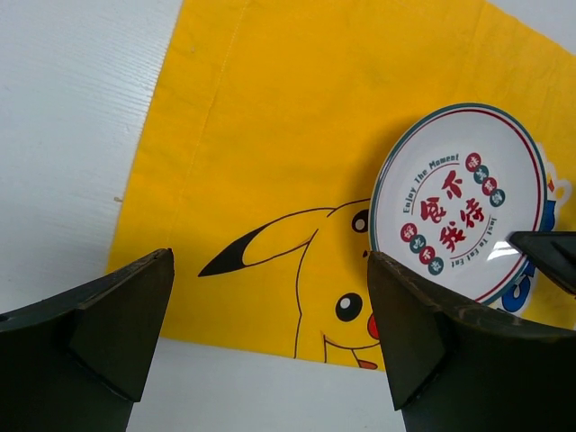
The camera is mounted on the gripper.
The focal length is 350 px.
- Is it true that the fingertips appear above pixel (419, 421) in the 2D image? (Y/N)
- Y.
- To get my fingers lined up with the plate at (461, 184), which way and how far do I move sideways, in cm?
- Right 18.0 cm.
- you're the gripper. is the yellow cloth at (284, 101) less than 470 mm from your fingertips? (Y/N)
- Y.
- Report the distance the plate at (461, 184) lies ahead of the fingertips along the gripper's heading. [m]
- 0.163 m.
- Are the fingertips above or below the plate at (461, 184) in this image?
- Below.
